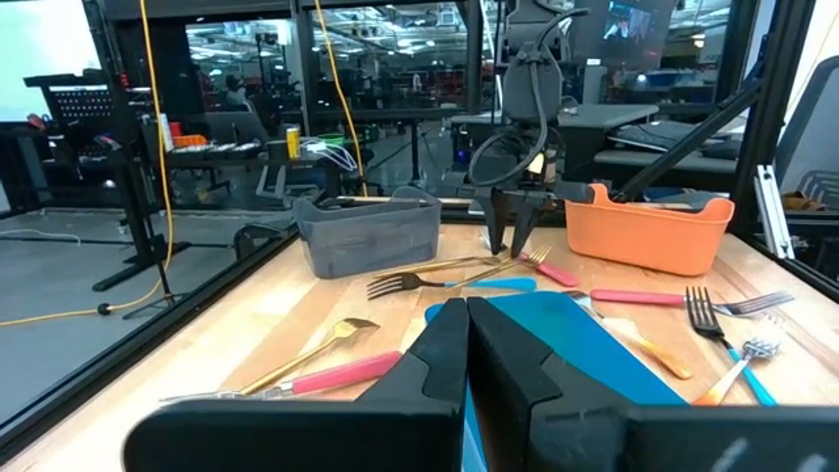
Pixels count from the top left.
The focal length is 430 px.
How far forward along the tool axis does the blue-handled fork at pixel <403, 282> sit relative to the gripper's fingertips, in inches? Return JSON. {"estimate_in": 15.0}
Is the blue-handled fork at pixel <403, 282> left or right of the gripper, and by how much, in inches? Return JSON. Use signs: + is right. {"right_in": -1.4}
